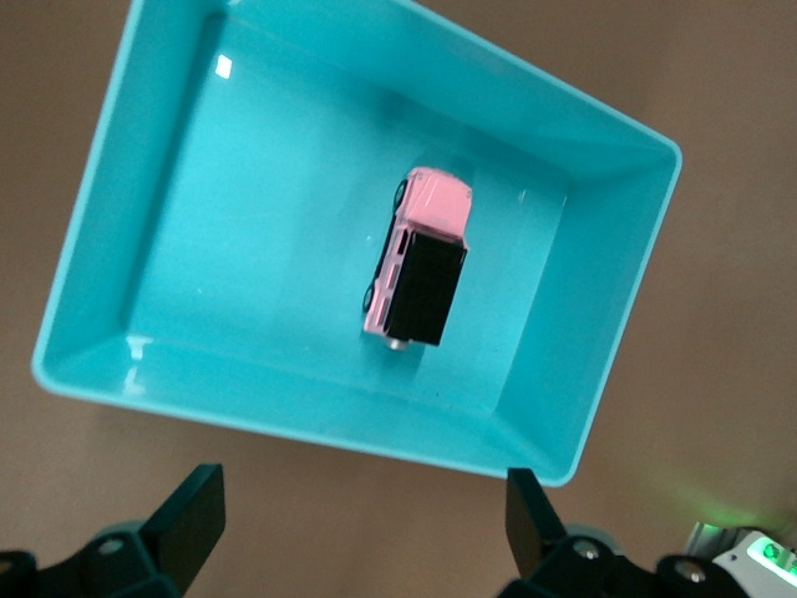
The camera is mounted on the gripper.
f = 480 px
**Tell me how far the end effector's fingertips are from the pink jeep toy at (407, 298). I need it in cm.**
17.9 cm

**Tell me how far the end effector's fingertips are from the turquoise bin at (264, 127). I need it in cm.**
26.2 cm

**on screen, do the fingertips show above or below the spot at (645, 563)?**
above

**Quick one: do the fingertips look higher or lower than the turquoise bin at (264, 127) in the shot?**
lower

